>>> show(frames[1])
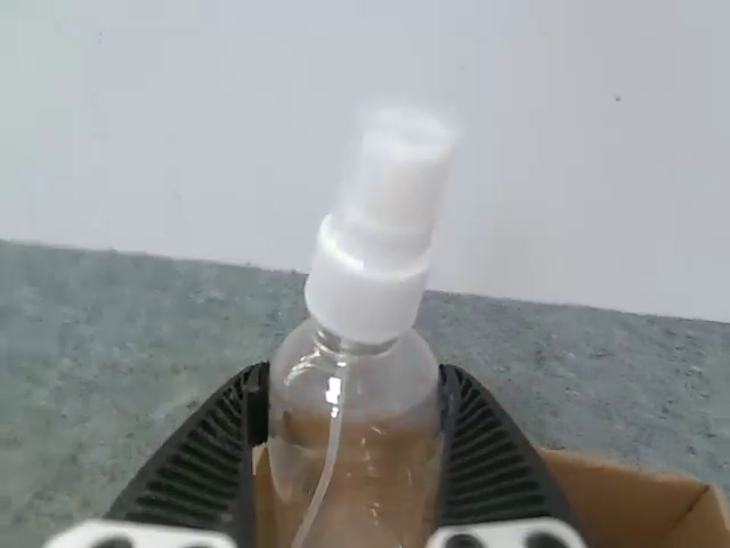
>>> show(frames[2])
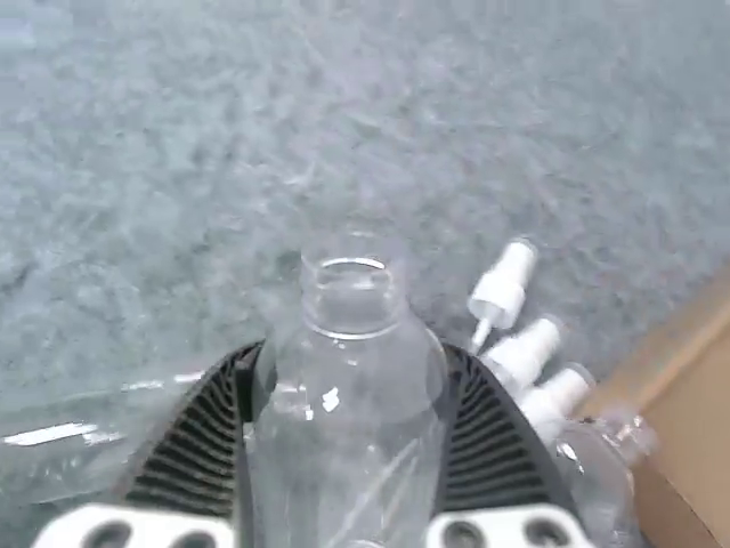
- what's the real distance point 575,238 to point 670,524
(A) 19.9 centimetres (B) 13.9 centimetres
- B
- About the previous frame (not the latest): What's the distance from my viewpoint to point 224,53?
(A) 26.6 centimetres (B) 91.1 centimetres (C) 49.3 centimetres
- A
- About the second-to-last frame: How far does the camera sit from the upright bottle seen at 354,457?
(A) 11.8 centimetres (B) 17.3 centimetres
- A
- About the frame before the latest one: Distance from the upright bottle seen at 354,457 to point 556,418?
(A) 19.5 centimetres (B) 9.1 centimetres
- A
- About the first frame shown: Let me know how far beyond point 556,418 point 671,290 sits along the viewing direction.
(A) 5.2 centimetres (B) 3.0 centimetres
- A
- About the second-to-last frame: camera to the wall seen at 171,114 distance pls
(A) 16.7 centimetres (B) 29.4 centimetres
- B
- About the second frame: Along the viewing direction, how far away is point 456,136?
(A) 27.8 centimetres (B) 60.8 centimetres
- A
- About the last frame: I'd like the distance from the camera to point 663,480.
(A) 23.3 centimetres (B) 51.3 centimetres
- A
